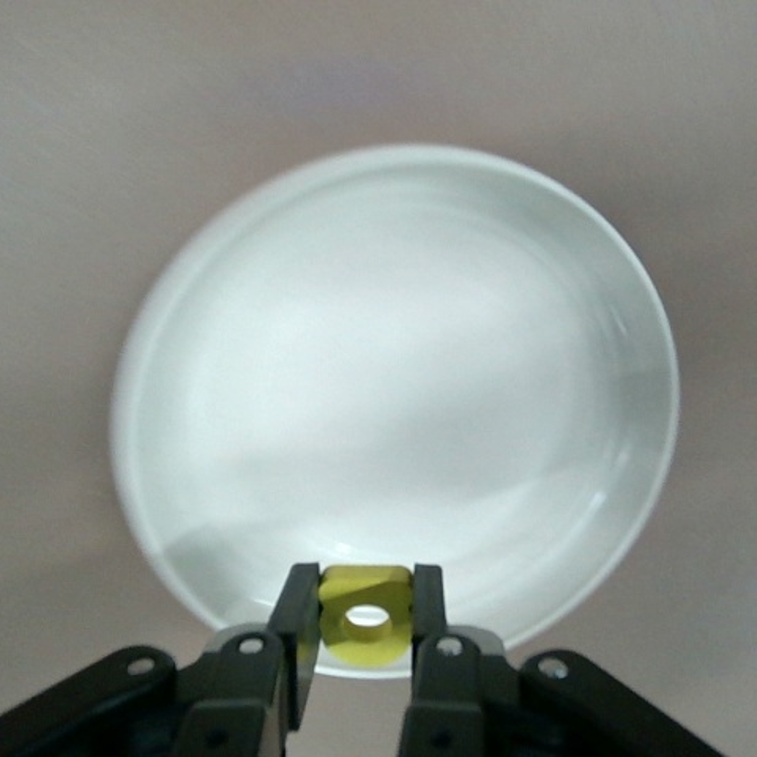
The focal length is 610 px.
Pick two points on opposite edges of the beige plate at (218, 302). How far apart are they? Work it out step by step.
True size: about 20.5 cm
Opposite edges: (117, 374), (678, 410)
Size in the image = sqrt((678 - 117)^2 + (410 - 374)^2) = 562 px
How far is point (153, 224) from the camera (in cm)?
20.0
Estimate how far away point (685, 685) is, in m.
0.311
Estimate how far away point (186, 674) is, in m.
0.117
